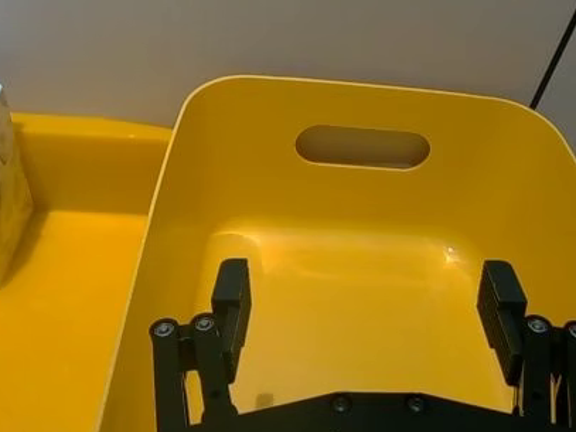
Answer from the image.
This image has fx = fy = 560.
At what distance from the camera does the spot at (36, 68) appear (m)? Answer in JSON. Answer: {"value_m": 0.310}
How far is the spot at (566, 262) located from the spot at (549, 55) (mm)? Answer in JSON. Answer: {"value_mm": 111}
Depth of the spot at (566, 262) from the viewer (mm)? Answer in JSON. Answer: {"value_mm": 280}
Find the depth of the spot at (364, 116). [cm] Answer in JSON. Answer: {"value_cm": 31.4}
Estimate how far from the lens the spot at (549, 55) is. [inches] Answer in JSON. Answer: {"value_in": 11.2}
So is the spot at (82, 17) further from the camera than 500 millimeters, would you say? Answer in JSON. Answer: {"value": false}
